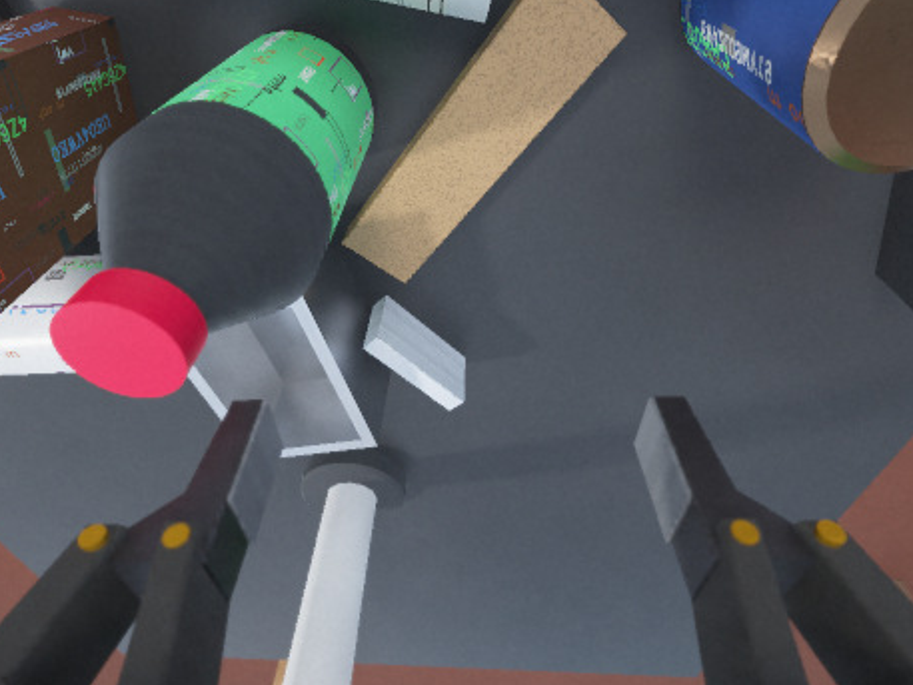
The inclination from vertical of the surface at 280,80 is 0 degrees.
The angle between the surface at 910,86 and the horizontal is 0 degrees.
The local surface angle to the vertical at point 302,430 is 0 degrees.
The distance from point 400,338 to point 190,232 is 19.4 centimeters.
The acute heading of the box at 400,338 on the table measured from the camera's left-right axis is 46 degrees.
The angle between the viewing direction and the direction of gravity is 41 degrees.
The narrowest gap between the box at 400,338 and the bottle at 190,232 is 8.6 centimeters.
